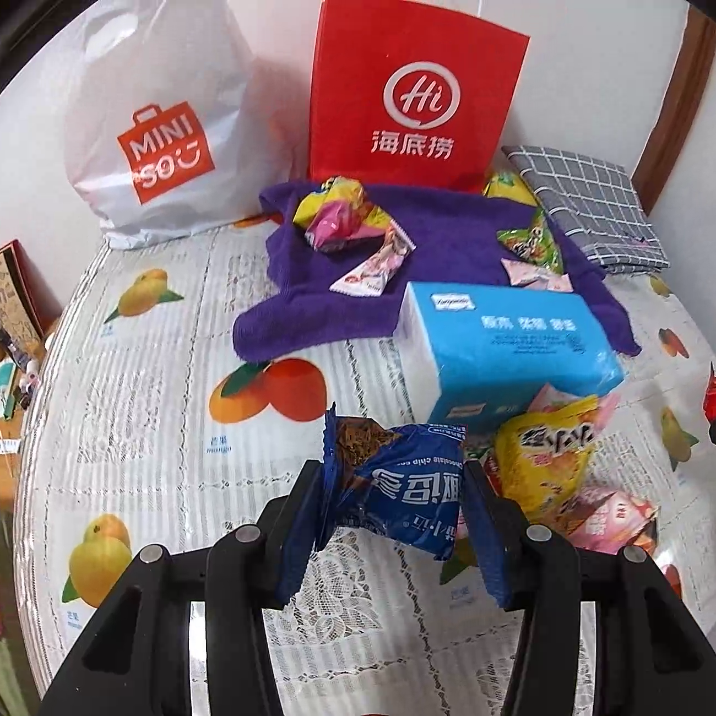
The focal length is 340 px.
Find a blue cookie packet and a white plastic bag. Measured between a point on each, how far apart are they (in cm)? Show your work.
Blue cookie packet: at (392, 483), depth: about 10.9 cm
White plastic bag: at (172, 137), depth: about 20.7 cm
Gap across the image: about 34.0 cm
Depth gap = 20.7 - 10.9 = 9.8 cm
Straight-line distance = sqrt(gap across the image^2 + depth gap^2) = sqrt(34.0^2 + 9.8^2) = 35.4 cm
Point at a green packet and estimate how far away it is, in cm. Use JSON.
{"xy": [533, 244], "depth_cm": 33.2}
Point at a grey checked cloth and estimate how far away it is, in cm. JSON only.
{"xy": [589, 195], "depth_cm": 43.7}
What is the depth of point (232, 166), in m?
0.259
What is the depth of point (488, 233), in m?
0.378
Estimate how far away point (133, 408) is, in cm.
19.2
